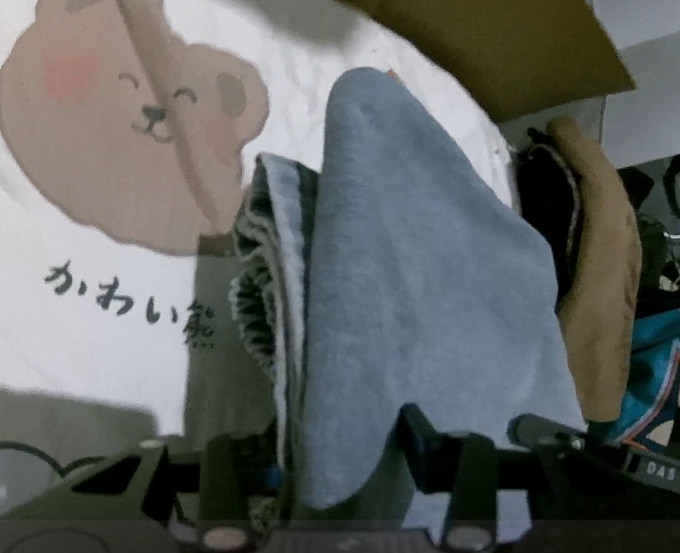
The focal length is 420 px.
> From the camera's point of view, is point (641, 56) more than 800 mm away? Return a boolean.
false
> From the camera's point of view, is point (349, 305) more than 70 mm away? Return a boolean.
true
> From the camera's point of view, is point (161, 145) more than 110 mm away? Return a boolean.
true
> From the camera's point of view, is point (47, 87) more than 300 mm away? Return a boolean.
false
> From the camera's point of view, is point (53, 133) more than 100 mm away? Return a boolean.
true
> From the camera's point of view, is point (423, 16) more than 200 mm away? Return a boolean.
true
